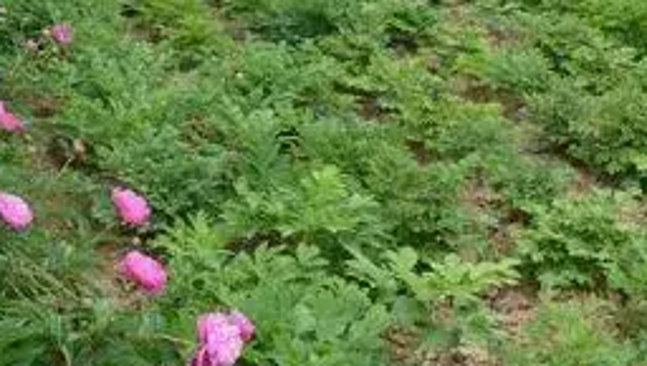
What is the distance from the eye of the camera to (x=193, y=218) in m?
4.48

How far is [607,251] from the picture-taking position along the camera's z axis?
4.86 m

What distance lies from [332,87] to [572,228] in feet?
7.09

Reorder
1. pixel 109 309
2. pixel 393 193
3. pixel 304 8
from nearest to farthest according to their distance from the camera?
1. pixel 109 309
2. pixel 393 193
3. pixel 304 8

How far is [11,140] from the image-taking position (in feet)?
14.4

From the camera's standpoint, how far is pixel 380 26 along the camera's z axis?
771 centimetres

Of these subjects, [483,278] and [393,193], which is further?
[393,193]

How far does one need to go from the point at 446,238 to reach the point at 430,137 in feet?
4.27

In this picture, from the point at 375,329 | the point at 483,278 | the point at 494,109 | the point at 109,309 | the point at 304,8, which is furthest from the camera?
the point at 304,8

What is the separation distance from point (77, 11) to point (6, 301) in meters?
4.40

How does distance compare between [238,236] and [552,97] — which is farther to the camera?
[552,97]

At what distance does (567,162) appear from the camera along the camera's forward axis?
6.16m

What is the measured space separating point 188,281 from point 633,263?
2.02m

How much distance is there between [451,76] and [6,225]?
453 centimetres

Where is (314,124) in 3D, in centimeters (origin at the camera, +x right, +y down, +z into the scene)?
(-4, -28, 555)

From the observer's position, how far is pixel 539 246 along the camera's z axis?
16.4 ft

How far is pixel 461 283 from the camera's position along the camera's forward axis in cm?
423

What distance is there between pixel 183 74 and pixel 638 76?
272 cm

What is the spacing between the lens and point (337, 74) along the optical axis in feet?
22.2

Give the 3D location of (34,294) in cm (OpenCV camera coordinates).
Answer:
(-75, 29, 305)

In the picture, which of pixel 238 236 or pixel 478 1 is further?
pixel 478 1

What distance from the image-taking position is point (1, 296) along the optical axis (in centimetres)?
292

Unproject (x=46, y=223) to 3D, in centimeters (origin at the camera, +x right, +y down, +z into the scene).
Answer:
(-96, 14, 410)
